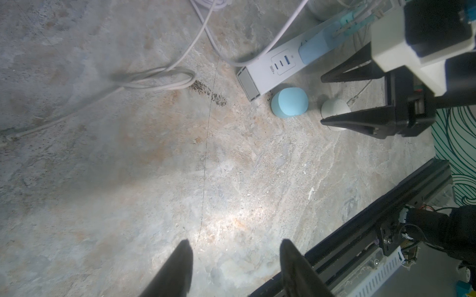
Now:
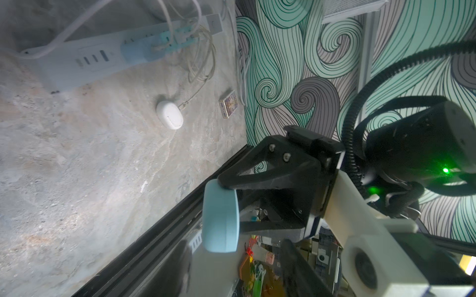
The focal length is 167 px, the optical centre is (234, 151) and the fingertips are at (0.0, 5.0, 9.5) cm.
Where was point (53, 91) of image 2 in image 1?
[254, 97]
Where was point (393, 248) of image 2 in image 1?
out of view
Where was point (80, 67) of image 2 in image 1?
[272, 72]
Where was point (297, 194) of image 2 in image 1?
out of view
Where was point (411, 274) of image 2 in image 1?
out of view
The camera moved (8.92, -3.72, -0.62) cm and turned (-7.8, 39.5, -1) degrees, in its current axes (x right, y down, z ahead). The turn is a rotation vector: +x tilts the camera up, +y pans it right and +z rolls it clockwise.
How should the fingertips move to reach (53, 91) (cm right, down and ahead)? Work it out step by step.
In image 1: (254, 97)
Lens distortion: small
Without the rotation = (254, 97) rotated by (7.8, -39.5, 1) degrees = (125, 56)
Parallax in x = 125 − 53 = 72 px
Pixels from centre = 125 − 234 = -109 px
Depth = (focal length × move right − pixels from centre × move ahead) ÷ parallax = (167 × 8.92 − (-109) × (-0.62)) ÷ 72 = (1489.64 − 67.58) ÷ 72 = 1422.06 ÷ 72 = 19.8 cm
Right of the camera ≈ -21.5 cm
Down from the camera ≈ -6.7 cm
Offset = (right, down, depth) − fingertips = (-21.5, -6.7, 19.8) − (0.0, 5.0, 9.5) = (-21.5, -11.7, 10.3) cm
Between the fingers? no
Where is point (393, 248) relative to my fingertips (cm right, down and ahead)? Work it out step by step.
In image 1: out of view, so can't triangulate
Depth ≈ 9.7 cm
Right of the camera ≈ 9.3 cm
Down from the camera ≈ 5.3 cm
Offset = (right, down, depth) − fingertips = (9.3, 5.3, 9.7) − (0.0, 5.0, 9.5) = (9.3, 0.3, 0.2) cm
Between the fingers? no
